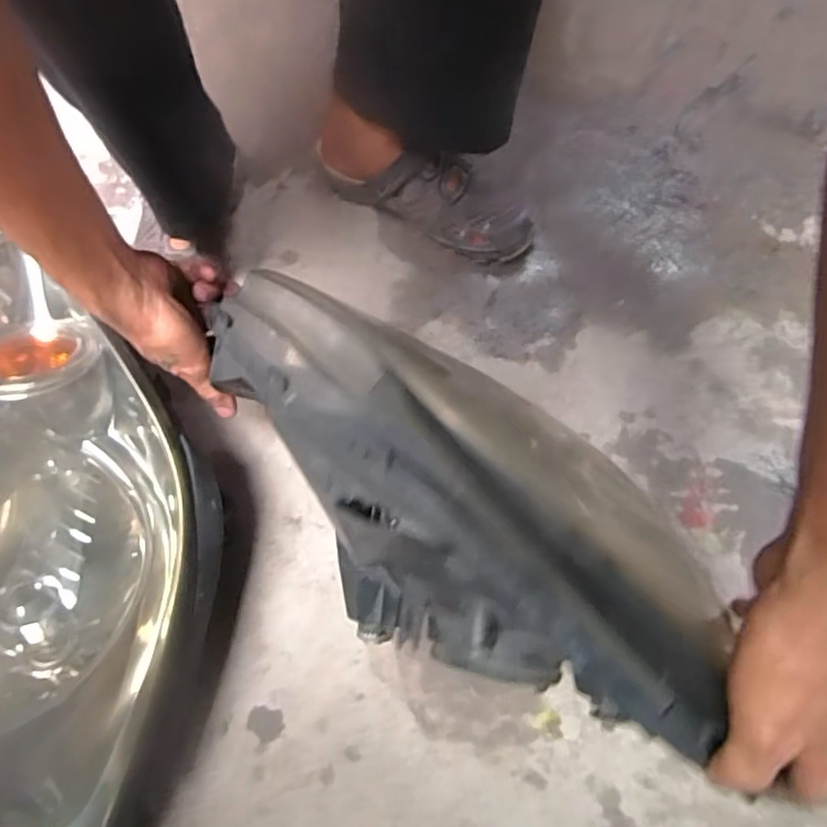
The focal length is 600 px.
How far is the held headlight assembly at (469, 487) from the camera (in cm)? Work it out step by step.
Endpoints: (212, 381), (730, 639)
True span: about 35.4 cm
Span in pixels = sqrt((730 - 212)^2 + (639 - 381)^2) = 579 px
Depth = focal length * true span / span in pixels = 600 * 35.4 / 579 = 36.7 cm
